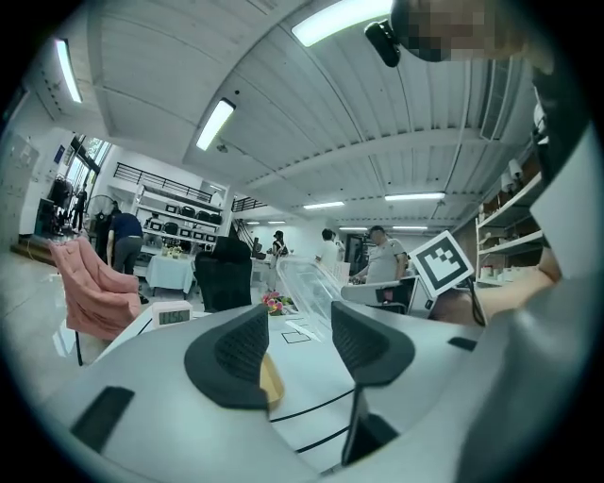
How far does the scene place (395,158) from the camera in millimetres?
1967

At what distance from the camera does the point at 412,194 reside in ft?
7.519

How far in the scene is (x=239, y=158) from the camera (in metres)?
2.619

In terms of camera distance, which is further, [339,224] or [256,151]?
[339,224]

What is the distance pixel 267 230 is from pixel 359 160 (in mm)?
4197

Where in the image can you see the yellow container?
(273, 378)

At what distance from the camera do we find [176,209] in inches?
89.98

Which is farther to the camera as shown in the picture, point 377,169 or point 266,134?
point 377,169

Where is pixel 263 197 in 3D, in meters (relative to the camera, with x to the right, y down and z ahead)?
(-1.179, -1.293, 4.339)

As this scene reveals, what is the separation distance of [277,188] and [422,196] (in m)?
3.466

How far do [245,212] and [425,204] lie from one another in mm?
6098

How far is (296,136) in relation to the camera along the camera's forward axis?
1.964 m

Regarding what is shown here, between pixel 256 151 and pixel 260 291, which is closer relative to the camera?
pixel 256 151

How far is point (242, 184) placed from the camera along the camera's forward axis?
12.253 ft

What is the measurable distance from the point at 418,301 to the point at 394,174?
3190 mm

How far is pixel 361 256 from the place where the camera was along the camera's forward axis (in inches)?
196.41

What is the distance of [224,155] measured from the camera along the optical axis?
2513mm

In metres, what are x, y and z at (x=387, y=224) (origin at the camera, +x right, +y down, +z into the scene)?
(3.146, -0.520, 4.706)
